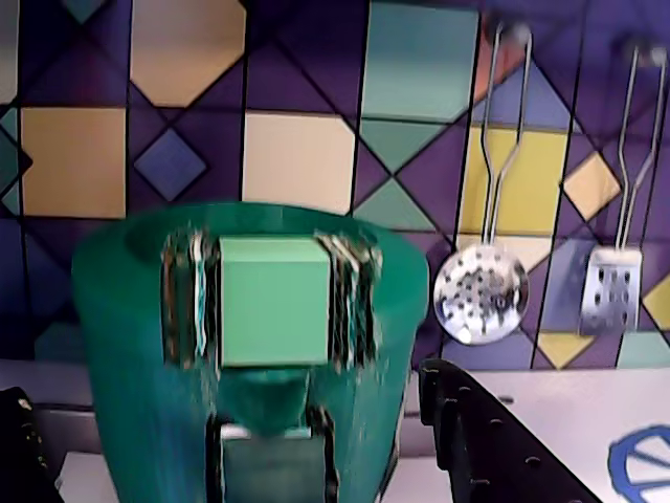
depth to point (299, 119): 0.317m.
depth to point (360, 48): 0.311m.
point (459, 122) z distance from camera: 0.330m.
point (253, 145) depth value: 0.317m.
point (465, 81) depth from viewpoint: 0.324m.
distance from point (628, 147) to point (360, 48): 0.150m.
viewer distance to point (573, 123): 0.340m.
